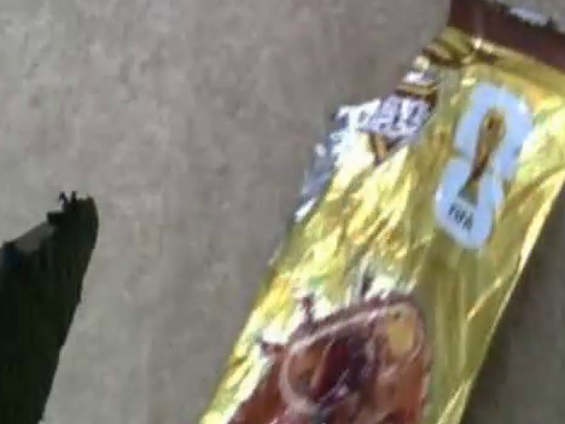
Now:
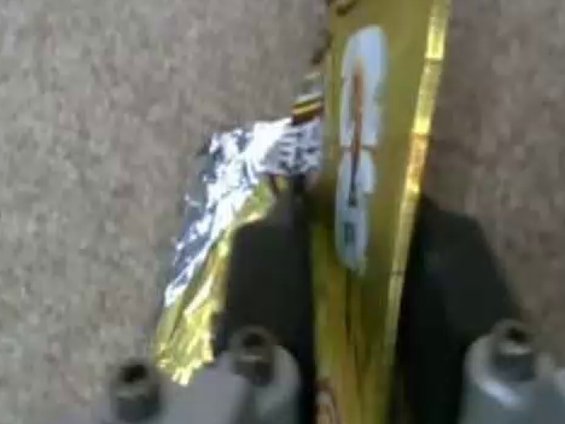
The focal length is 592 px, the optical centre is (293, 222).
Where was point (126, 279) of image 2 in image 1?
[227, 230]
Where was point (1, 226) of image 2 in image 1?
[138, 201]
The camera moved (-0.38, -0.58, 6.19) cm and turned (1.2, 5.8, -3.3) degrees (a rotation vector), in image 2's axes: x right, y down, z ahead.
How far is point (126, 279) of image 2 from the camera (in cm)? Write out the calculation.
Same point in image 1: (227, 230)
Lens distortion: small, but non-square pixels can throw off triangulation
Depth ~ 14.3 cm
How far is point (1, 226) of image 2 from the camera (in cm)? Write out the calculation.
Same point in image 1: (138, 201)
Lens distortion: small
With the camera's turn undone = (138, 201) rotated by (-1.2, -5.8, 3.3) degrees = (73, 202)
Parallax in x = 73 - 1 = 72 px
Pixels from centre = 73 - 293 = -220 px
Depth = (focal length * move right - pixels from centre * move ahead) / parallax = (592 * (-0.38) - (-220) * 6.19) / 72 = (-224.96 - (-1361.8)) / 72 = 1136.84 / 72 = 15.8 cm
